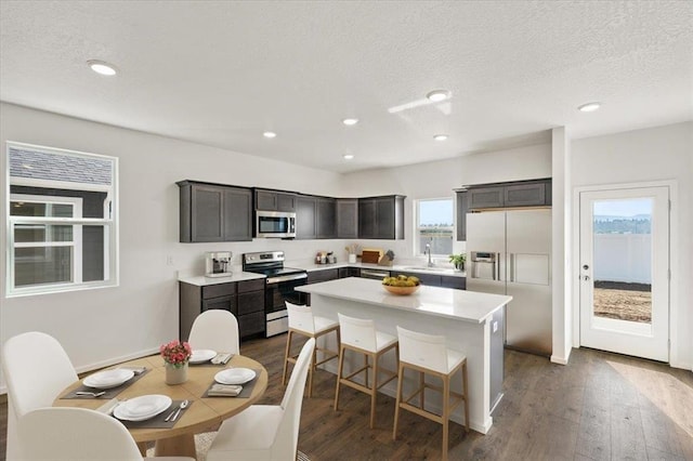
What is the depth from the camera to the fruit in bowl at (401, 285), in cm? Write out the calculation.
Edge pixels: (381, 283), (420, 284)
Physical size across the line of sight ≈ 36.3 cm
Size in the image = √((420 - 381)² + (284 - 283)²) = 39 px
Focal length ≈ 330 px
Distance from the camera = focal length · physical size / size in the image = 330 · 36.3 / 39 = 307.2 cm
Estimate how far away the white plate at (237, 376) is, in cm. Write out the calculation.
Edge pixels: (214, 376), (256, 376)
Physical size across the line of sight ≈ 23.8 cm
Size in the image = 256 - 214 = 42 px
Distance from the camera = focal length · physical size / size in the image = 330 · 23.8 / 42 = 187.0 cm
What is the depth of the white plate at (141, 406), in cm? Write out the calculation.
Edge pixels: (112, 415), (172, 400)
Physical size across the line of sight ≈ 28.6 cm
Size in the image = √((172 - 112)² + (415 - 400)²) = 62 px
Distance from the camera = focal length · physical size / size in the image = 330 · 28.6 / 62 = 152.2 cm
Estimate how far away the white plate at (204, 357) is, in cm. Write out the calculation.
Edge pixels: (190, 356), (216, 356)
Physical size across the line of sight ≈ 17.0 cm
Size in the image = 216 - 190 = 26 px
Distance from the camera = focal length · physical size / size in the image = 330 · 17.0 / 26 = 215.8 cm
